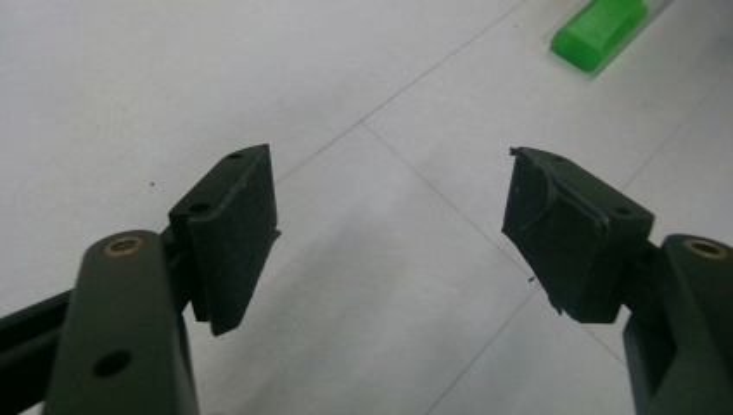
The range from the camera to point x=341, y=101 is 6 inches.
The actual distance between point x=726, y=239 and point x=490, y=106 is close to 4 inches.
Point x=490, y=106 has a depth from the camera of 6 inches.
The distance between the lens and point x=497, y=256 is 5 inches.
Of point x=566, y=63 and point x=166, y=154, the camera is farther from point x=566, y=63.
